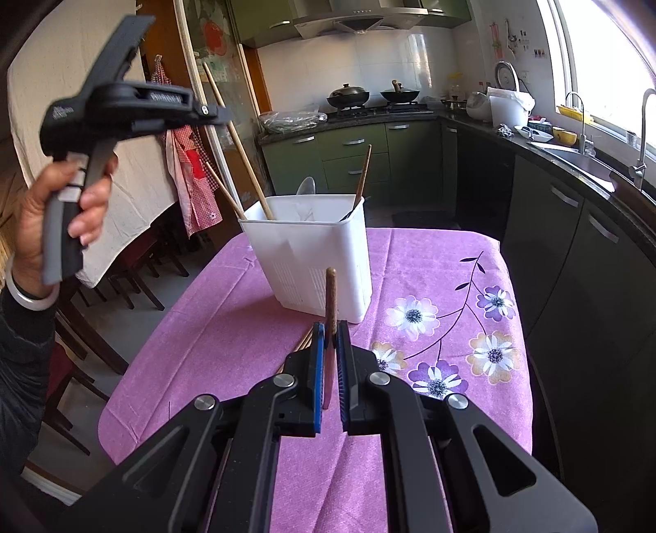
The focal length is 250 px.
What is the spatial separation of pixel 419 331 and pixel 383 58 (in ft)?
7.34

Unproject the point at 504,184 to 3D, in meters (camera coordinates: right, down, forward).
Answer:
(0.775, -0.372, 0.848)

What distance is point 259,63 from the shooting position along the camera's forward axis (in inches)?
62.12

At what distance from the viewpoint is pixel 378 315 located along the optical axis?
0.34 m

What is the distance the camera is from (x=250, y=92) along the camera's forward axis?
151.1 cm

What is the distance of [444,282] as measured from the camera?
355mm

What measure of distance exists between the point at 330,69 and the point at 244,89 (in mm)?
748

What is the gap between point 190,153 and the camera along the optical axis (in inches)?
41.36

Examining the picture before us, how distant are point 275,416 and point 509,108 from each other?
4.547 ft

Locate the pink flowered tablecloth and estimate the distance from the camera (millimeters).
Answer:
(443,262), 387 millimeters

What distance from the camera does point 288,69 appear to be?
1622mm

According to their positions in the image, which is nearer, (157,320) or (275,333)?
(275,333)

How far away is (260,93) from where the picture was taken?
5.576 ft

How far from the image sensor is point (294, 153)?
1.65 meters

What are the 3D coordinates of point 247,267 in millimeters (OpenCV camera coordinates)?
(-159, -5, 493)

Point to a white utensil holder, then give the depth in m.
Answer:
(307,262), 0.283 m

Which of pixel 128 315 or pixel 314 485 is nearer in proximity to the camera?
pixel 314 485

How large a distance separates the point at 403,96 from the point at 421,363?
1.88 metres

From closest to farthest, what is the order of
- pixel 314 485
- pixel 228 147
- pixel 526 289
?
pixel 314 485 < pixel 526 289 < pixel 228 147
